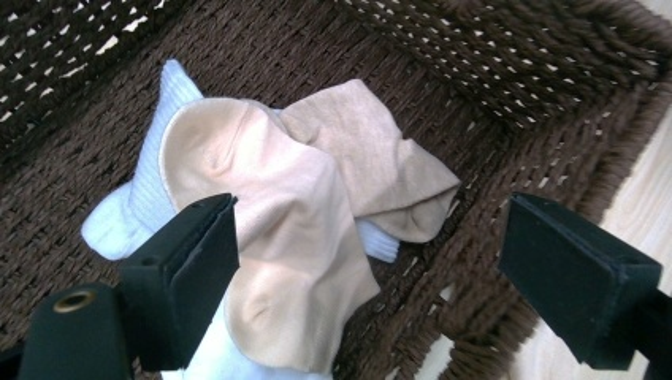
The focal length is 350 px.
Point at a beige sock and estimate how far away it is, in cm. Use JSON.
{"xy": [301, 284], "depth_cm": 19.4}
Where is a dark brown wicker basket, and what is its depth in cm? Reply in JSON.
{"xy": [522, 83], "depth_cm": 20.3}
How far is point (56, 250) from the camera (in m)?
0.200
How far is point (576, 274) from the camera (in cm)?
6.9
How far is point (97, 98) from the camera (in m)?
0.219
